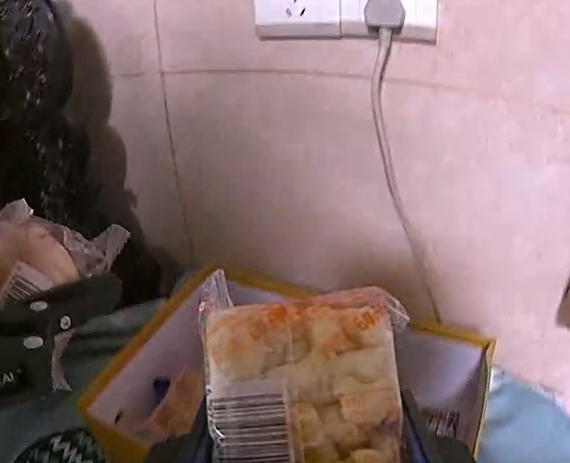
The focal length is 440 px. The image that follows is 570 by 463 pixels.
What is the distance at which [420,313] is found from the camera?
0.487 meters

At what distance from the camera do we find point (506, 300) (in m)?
0.429

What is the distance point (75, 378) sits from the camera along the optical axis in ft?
1.633

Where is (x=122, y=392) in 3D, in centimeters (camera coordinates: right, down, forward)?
(-15.7, 14.9, 38.1)

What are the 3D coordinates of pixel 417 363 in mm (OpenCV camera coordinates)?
(134, 132, 421)

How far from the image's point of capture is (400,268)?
470 millimetres

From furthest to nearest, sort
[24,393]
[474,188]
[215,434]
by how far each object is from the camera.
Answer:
[474,188] → [24,393] → [215,434]

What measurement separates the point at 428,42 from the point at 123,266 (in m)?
0.433

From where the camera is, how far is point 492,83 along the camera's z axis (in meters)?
0.336

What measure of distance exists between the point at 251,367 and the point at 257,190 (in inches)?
15.99

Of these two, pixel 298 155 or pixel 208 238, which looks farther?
pixel 208 238

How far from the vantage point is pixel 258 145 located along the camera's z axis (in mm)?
472

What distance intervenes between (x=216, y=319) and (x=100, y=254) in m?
0.114

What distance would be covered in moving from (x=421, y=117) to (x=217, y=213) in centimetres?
27.6

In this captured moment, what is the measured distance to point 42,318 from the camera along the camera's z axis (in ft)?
0.468

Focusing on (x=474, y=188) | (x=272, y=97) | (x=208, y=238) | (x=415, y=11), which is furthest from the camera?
(x=208, y=238)

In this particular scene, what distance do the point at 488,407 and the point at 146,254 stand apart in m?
0.456

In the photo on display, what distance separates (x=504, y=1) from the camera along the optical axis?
0.296m

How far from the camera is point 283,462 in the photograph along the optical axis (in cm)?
9.3

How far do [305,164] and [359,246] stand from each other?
0.108 meters

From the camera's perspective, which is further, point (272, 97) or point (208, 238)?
point (208, 238)

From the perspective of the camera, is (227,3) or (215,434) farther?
(227,3)

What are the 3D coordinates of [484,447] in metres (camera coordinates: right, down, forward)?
(0.206, 0.218, 0.382)
